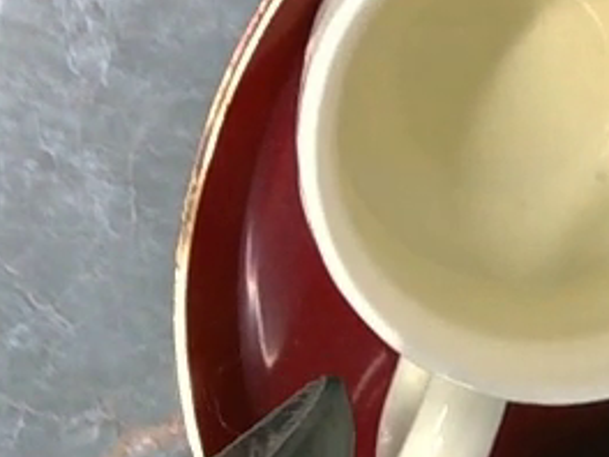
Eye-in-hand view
Q: Give me the direct distance from point [153, 252] to point [266, 358]. (in mm)
A: 39
Q: Give me the direct distance from point [407, 285] to point [215, 395]. (in mm)
A: 87
Q: Give me the direct distance from point [467, 15] to point [499, 241]. (in mm)
A: 56
Q: Quick one: depth of point [271, 453] (mm)?
A: 112
